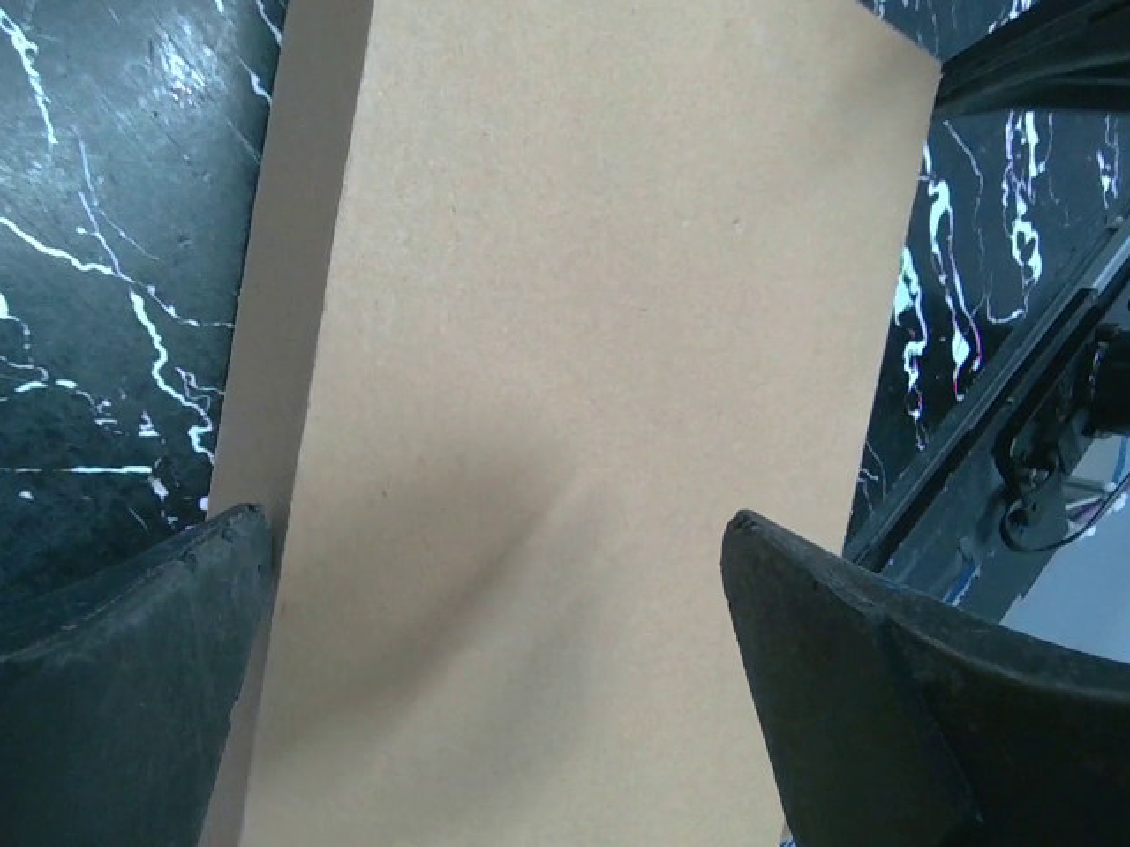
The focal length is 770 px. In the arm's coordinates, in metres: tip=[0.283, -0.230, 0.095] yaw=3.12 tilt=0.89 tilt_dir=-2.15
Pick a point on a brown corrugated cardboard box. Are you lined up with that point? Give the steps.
Brown corrugated cardboard box: pixel (588, 186)
Going straight down, the gripper lands at: (454, 504)
Gap right in the picture: about 0.033 m
Gap up in the picture: about 0.068 m
Picture right, in the arm's axes = (cos(yaw), sin(yaw)) = (cos(3.12), sin(3.12)) = (-1.000, 0.022)
Picture up, in the arm's axes = (-sin(yaw), cos(yaw)) = (-0.022, -1.000)
Move = gap right * picture right + gap up * picture up = 0.033 * (-1.000, 0.022) + 0.068 * (-0.022, -1.000) = (-0.034, -0.067) m
Target = tip + move = (0.283, -0.230) + (-0.034, -0.067) = (0.249, -0.297) m
Distance to move = sqrt((-0.034)^2 + (-0.067)^2) = 0.075 m
Lined up (within 0.02 m)? 0.075 >= 0.02, so no
